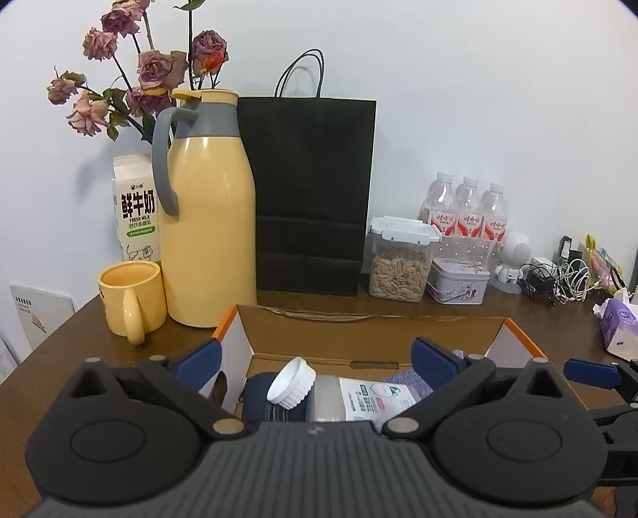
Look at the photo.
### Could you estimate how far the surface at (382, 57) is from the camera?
About 46.8cm.

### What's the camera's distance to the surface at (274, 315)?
About 31.2cm.

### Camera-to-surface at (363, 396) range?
About 19.0cm.

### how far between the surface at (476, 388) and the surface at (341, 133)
About 42.4cm.

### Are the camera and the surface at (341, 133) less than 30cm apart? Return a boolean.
False

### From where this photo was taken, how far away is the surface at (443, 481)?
About 4.0cm.

